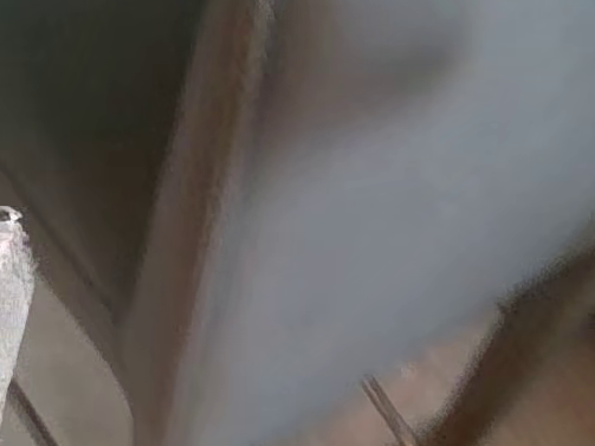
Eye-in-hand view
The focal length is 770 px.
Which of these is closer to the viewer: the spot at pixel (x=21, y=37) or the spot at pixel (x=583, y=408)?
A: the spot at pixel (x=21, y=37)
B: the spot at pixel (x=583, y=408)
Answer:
A: the spot at pixel (x=21, y=37)
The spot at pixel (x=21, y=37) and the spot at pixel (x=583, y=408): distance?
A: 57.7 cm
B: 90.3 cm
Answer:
B: 90.3 cm
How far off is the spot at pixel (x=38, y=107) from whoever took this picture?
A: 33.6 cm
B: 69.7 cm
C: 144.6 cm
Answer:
A: 33.6 cm
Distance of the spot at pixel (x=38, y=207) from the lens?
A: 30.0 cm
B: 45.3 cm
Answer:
A: 30.0 cm
